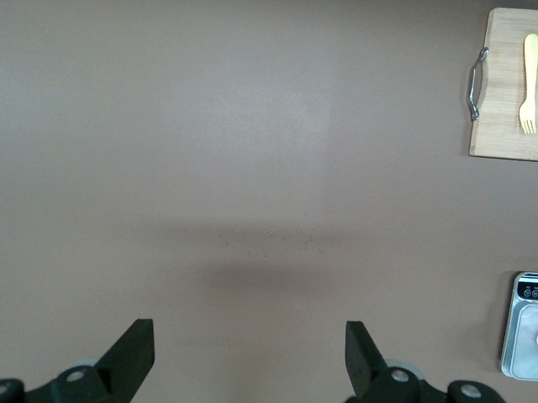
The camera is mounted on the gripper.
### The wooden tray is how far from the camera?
The wooden tray sits about 557 mm away.

